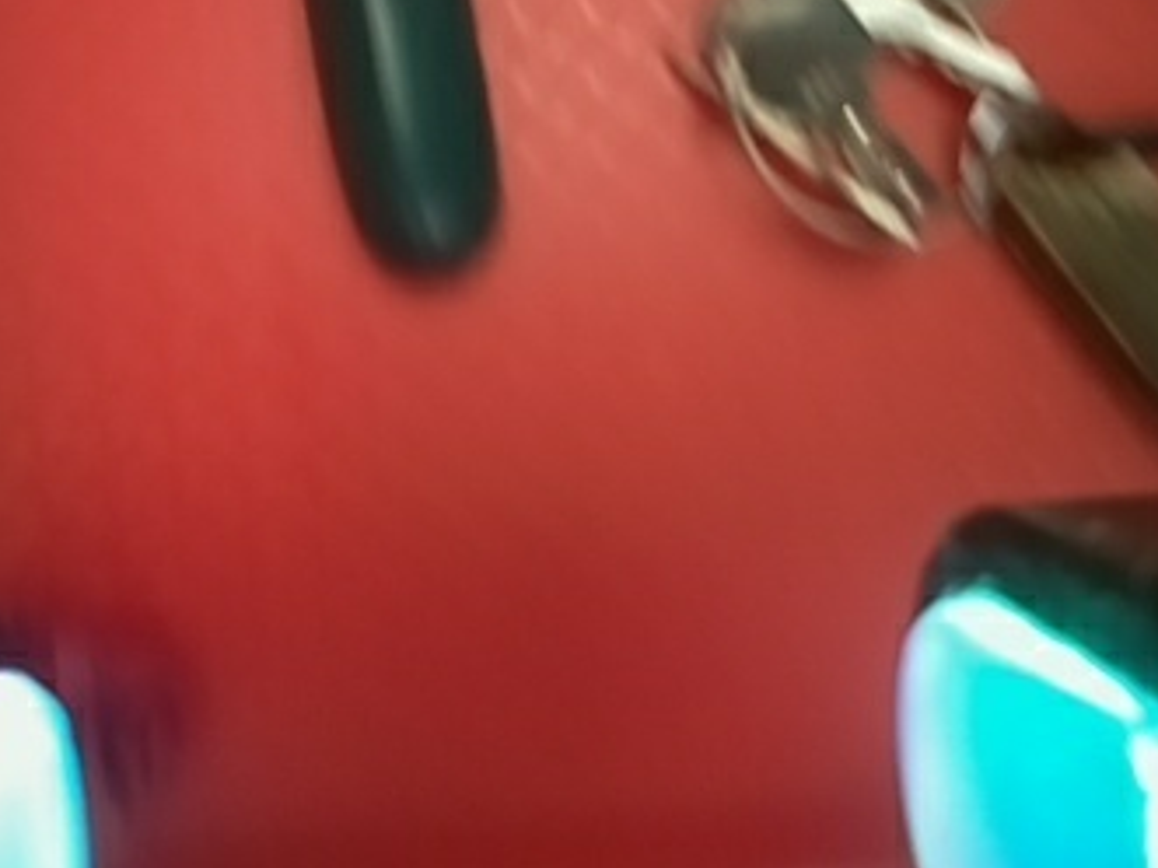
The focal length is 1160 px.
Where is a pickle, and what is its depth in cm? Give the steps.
Location: (393, 40)
Opposite edges: (317, 61), (476, 34)
Apparent size = sqrt((476 - 317)^2 + (61 - 34)^2) = 161 px
True size: about 2.5 cm
Distance from the camera = focal length * true size / apparent size = 1160 * 2.5 / 161 = 18.0 cm
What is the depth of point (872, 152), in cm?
19.0
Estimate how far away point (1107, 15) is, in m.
0.194
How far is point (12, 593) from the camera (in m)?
0.195
